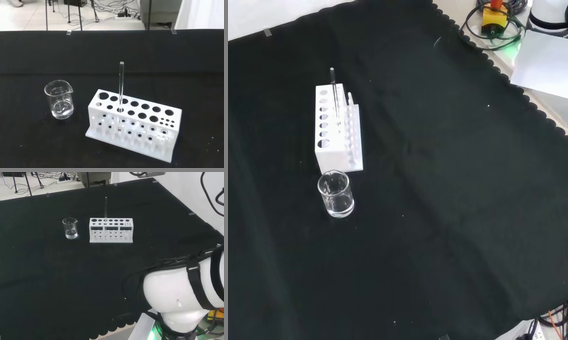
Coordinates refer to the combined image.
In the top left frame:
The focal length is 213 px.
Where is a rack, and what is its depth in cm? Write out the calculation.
Pixel: (135, 125)
Edges: (88, 108), (177, 136)
Apparent size = √((177 − 88)² + (136 − 108)²) = 93 px
Real size ≈ 22.9 cm
Depth = focal length × real size / apparent size = 213 × 22.9 / 93 = 52.4 cm
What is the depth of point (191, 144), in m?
0.56
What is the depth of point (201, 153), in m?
0.55
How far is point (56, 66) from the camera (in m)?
0.82
